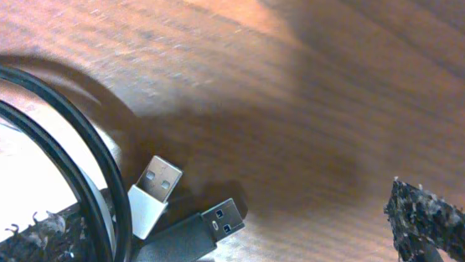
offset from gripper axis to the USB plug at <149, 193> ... left: 3.3 cm and up: 0.8 cm
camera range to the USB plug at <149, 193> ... 9.4 cm
